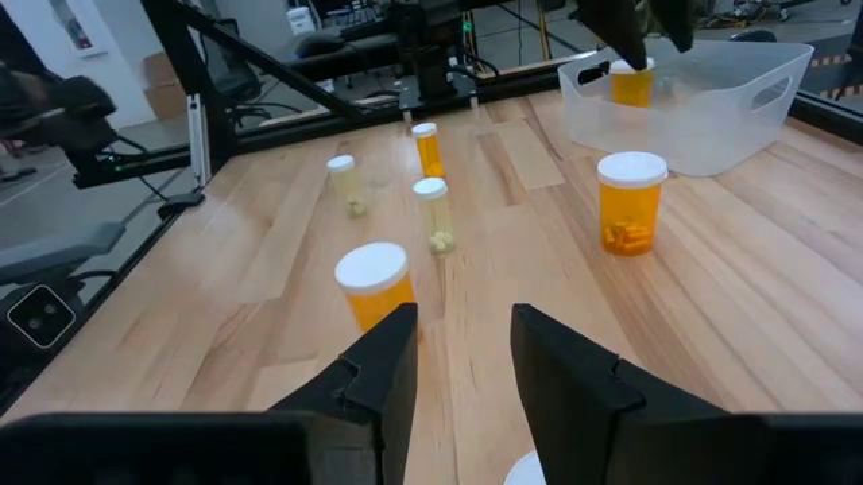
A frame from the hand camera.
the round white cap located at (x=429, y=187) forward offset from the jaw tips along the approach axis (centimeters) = 24.5
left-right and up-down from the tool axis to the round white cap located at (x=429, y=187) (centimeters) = left: 1.2, down: 2.5
